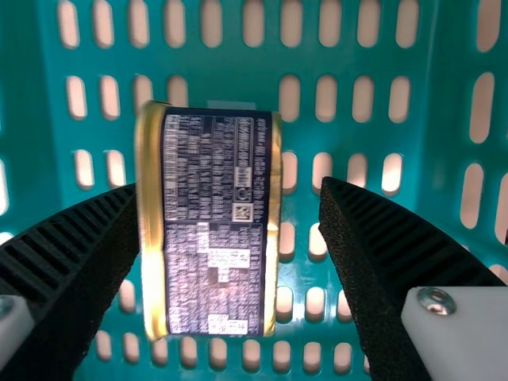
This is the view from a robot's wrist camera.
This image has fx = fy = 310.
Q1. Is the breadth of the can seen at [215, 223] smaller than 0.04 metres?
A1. No.

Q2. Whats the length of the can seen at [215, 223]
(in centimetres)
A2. 8.9 centimetres.

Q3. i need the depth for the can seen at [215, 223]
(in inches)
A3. 4.5 inches.

